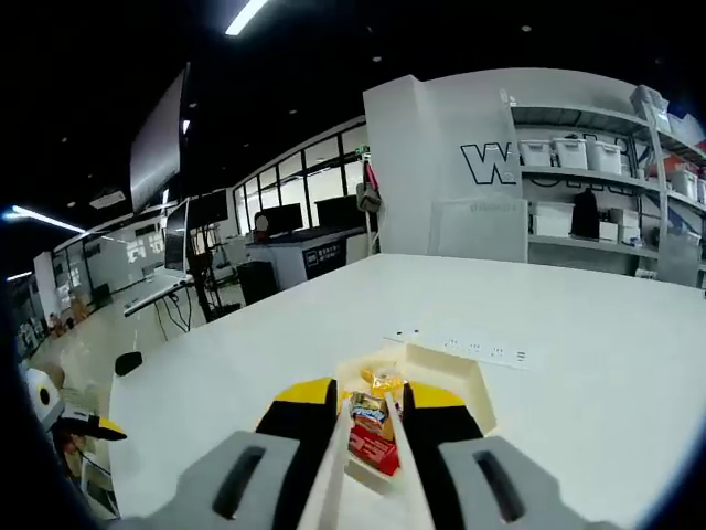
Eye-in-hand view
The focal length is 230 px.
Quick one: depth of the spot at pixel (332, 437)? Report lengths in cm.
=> Around 6.8 centimetres.
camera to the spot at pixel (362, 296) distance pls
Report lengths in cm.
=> Somewhere near 63.6 centimetres.
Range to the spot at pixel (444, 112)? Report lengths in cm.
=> 194.0 centimetres, roughly.
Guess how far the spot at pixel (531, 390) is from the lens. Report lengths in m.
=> About 0.226 metres from the camera.
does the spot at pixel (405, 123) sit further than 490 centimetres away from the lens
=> no
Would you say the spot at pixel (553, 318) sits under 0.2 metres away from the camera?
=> no
